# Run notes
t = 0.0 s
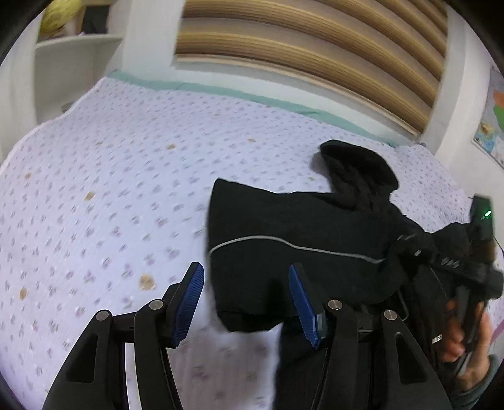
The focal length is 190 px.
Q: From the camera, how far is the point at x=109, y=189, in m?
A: ~0.277 meters
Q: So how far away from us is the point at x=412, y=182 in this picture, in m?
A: ~0.575 meters
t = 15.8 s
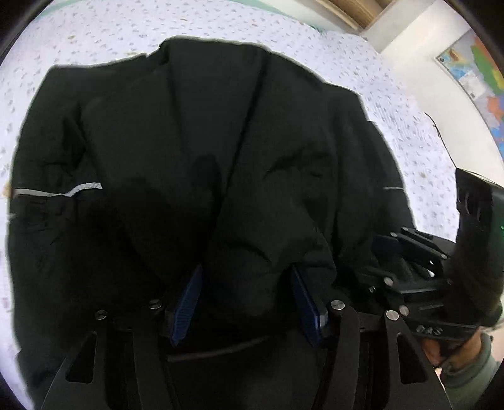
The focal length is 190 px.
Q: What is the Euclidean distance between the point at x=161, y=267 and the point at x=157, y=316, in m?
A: ~0.052 meters
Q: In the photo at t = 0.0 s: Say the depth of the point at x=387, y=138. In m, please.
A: ~0.795 meters
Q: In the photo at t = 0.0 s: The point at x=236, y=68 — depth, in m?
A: ~0.621 meters
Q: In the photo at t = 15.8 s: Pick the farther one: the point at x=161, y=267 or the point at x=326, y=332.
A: the point at x=161, y=267
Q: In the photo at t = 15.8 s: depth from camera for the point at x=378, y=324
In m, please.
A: ~0.061 meters
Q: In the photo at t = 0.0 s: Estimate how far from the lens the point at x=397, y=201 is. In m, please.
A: ~0.475 meters
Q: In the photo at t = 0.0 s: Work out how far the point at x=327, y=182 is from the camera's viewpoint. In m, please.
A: ~0.439 meters
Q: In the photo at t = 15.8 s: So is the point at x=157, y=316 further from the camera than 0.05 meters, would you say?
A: yes
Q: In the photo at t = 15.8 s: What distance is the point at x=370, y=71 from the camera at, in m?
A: ~0.453 meters
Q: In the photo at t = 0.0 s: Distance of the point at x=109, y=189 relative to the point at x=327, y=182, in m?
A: ~0.469 meters
